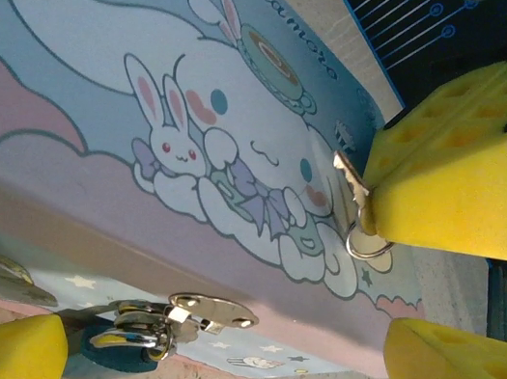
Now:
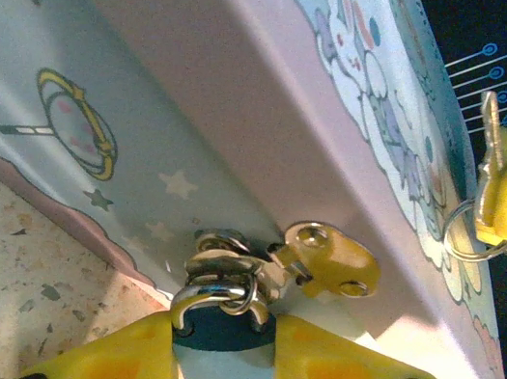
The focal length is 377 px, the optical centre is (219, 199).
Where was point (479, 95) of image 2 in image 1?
[414, 15]
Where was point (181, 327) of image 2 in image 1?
moved
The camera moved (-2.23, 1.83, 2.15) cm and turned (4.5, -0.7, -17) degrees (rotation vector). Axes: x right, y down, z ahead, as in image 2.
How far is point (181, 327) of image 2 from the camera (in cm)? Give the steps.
In image 1: it moved, so can't triangulate
Estimated depth ≈ 8.4 cm
